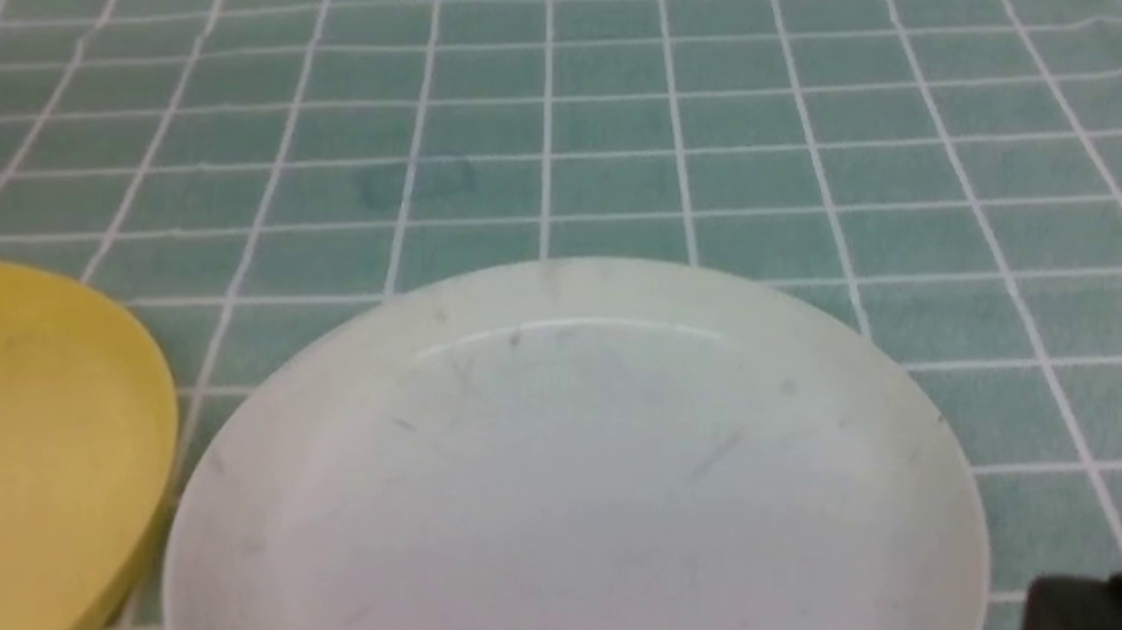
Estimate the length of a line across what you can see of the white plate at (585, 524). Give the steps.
Actual size ~ 19.7 cm
Edge pixels: (175, 524), (984, 524)
Size in pixels = 984 - 175 = 809 px
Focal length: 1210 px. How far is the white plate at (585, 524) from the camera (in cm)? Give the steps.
Depth = focal length * actual size / size in pixels = 1210 * 19.7 / 809 = 29.5 cm
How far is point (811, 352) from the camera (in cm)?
35.2
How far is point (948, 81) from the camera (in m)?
0.503
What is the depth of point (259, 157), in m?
0.462
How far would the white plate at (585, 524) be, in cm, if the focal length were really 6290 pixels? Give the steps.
Depth = focal length * actual size / size in pixels = 6290 * 19.7 / 809 = 153.2 cm
